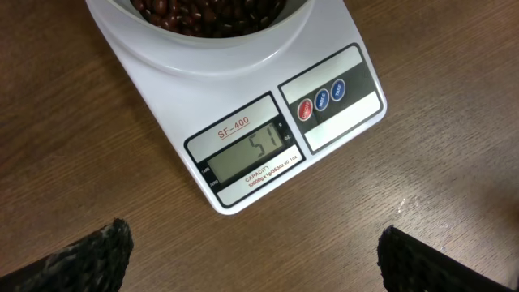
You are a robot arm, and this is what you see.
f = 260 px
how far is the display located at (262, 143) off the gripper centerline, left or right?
From here, 0.2 centimeters right.

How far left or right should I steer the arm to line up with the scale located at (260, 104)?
Estimate: 0.1 centimeters right.

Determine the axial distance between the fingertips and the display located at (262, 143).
I'd say 9.3 centimeters.

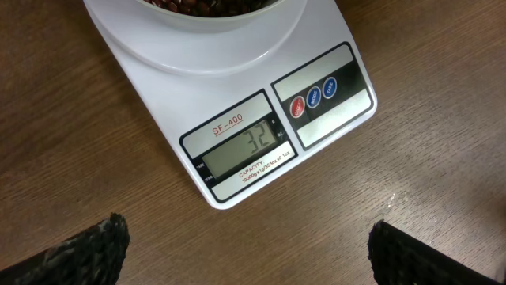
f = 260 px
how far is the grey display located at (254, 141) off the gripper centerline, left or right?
From here, 0.1 centimeters right.

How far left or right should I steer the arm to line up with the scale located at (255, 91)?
Estimate: 0.2 centimeters right.

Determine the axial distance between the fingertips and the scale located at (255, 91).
I'd say 10.4 centimeters.

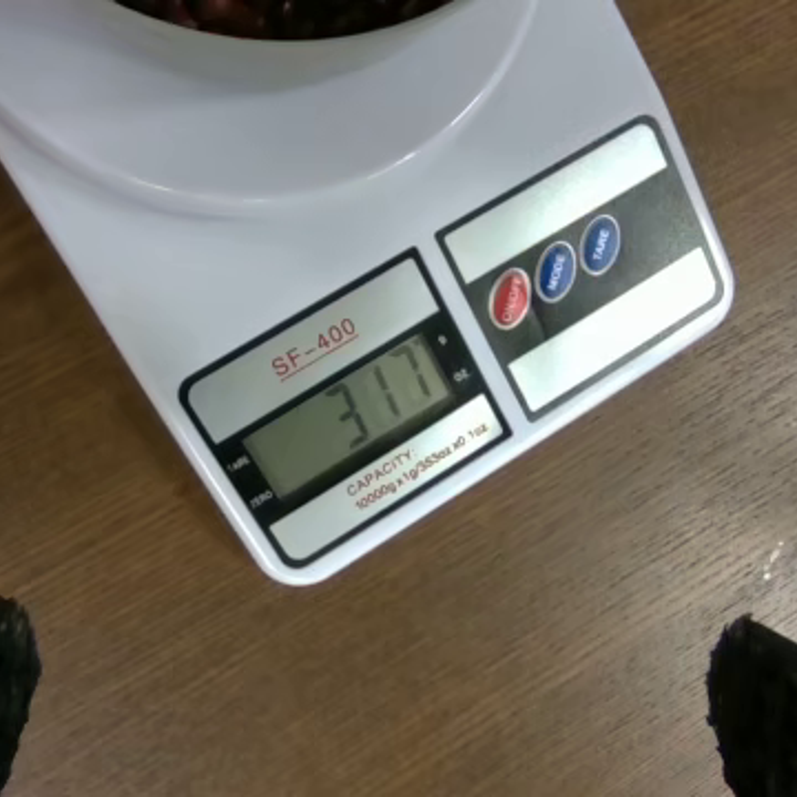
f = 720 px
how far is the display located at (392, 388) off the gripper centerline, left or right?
From here, 0.2 centimeters right.

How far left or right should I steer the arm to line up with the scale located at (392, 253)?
Estimate: 0.2 centimeters right.

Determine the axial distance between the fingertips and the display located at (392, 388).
I'd say 9.3 centimeters.

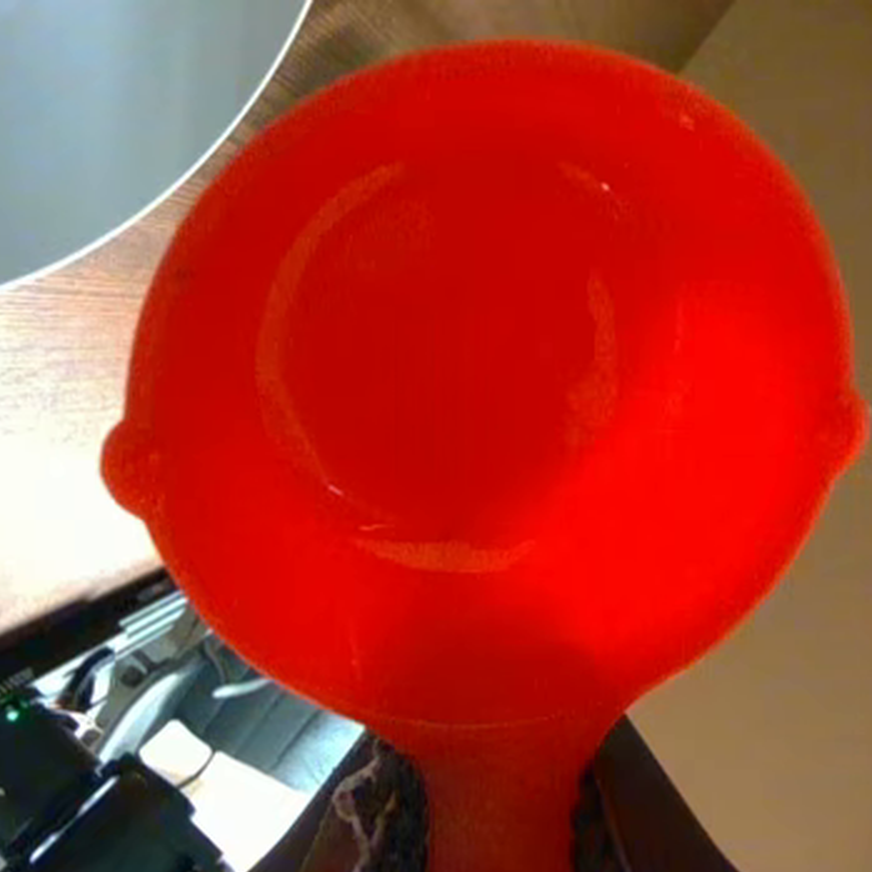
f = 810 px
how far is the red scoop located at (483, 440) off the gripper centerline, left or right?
From here, 0.3 centimeters left.

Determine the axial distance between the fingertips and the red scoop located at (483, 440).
I'd say 1.0 centimeters.

